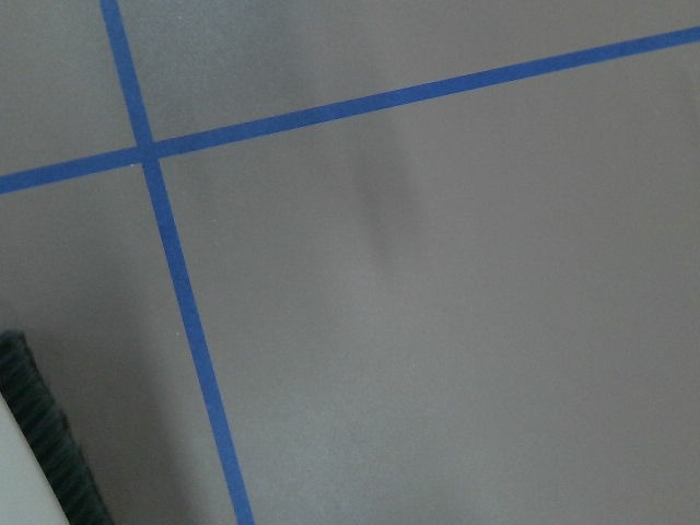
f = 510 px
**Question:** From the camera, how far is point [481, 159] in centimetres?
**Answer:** 32.7 cm

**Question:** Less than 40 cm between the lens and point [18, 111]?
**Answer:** Yep

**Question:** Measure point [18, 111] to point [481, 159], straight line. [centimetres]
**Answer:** 27.8 cm

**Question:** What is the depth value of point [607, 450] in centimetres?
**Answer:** 34.2 cm

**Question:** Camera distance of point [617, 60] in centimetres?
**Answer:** 33.9 cm

